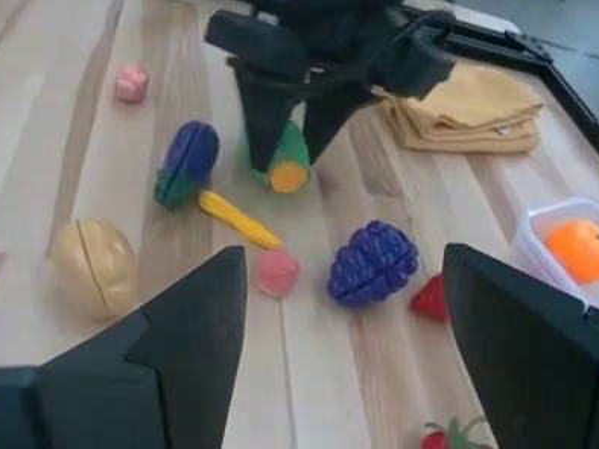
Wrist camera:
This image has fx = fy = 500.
Suppose the orange fruit seen at 583,248 gets carried past the pink wrinkled ball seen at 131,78 to its far side. Would it go left or right across the image?
left
To place a caption next to the orange fruit seen at 583,248 inside the gap between the orange fruit seen at 583,248 and the gripper, should it sit to the right or left of the orange fruit seen at 583,248?
left
Which edge of the pink wrinkled ball, right or left as the camera sees it, should a person grab to hold it at the end nearest the gripper?
right
